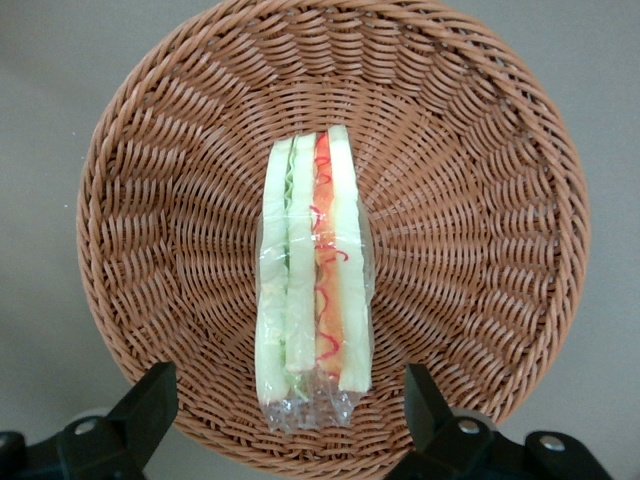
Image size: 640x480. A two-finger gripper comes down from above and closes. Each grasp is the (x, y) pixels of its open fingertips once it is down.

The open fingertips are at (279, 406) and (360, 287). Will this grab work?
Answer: No

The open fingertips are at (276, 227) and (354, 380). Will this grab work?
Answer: No

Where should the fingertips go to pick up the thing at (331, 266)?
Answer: [[232, 294], [395, 309]]

